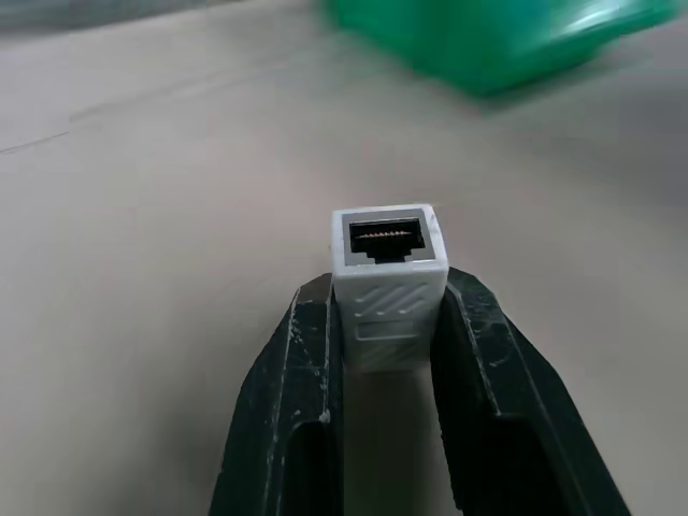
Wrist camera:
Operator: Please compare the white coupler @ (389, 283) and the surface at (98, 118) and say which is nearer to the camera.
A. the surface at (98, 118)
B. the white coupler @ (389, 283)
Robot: B. the white coupler @ (389, 283)
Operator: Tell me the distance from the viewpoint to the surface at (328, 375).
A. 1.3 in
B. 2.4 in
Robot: B. 2.4 in
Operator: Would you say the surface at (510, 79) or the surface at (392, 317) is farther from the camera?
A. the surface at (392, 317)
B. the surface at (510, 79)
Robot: B. the surface at (510, 79)
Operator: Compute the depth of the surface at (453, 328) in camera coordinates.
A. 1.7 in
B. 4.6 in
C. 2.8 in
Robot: C. 2.8 in
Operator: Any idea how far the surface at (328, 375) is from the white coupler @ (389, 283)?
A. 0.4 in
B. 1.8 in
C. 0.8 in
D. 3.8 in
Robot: C. 0.8 in
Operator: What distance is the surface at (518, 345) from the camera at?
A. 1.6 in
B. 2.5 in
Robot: B. 2.5 in
